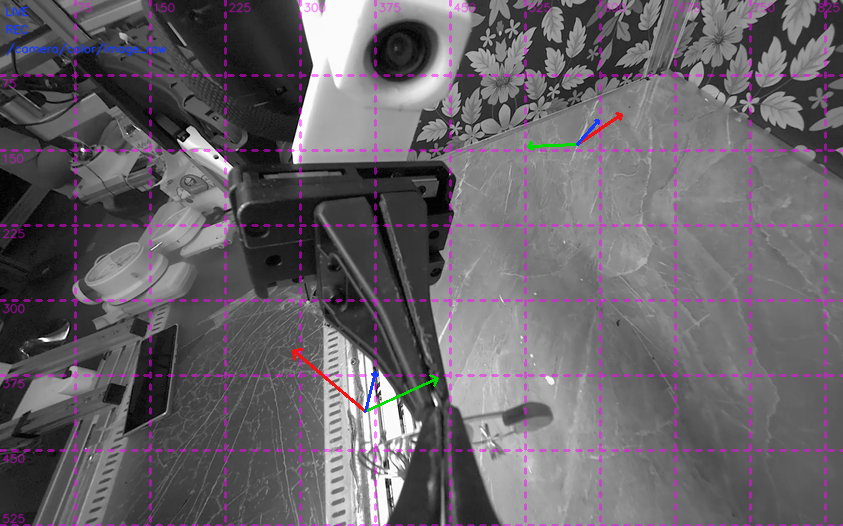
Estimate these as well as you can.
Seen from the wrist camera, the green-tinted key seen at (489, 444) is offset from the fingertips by 6.2 cm to the right.
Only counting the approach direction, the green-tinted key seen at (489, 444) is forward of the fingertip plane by 16.5 cm.
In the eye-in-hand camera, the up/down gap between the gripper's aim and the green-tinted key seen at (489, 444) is 27.3 cm down.
